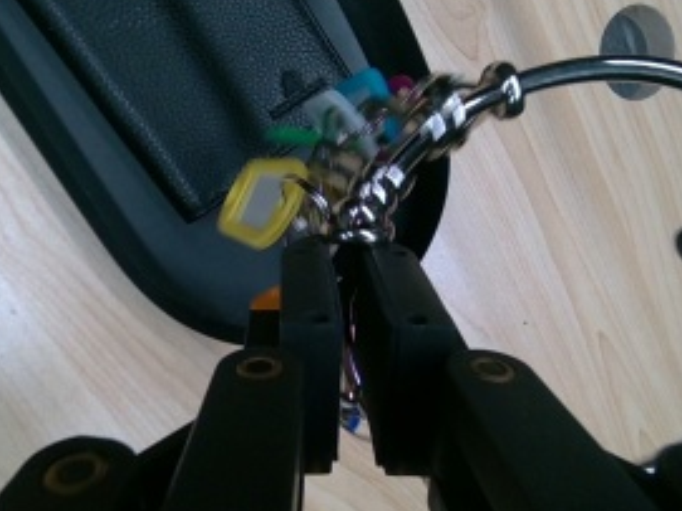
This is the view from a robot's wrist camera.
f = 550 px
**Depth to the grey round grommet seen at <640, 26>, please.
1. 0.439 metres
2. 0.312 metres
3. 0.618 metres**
2

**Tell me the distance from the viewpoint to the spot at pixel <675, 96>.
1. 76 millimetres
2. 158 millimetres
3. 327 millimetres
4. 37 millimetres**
3

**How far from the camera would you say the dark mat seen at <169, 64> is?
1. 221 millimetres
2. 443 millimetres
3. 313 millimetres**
1

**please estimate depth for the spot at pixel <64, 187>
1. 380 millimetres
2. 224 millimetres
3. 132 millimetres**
2

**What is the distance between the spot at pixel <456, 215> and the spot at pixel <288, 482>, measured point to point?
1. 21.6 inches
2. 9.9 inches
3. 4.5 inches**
2

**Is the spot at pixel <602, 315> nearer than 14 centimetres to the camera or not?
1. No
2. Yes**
1

